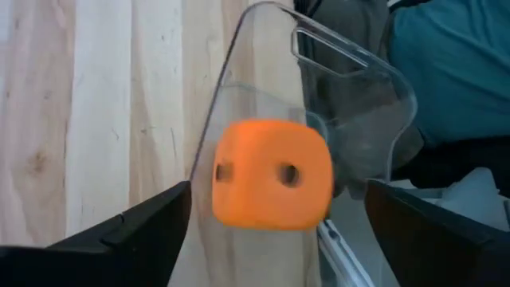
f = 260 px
The distance separating the orange die seen at (x=271, y=173) from the fingertips is 7 cm.
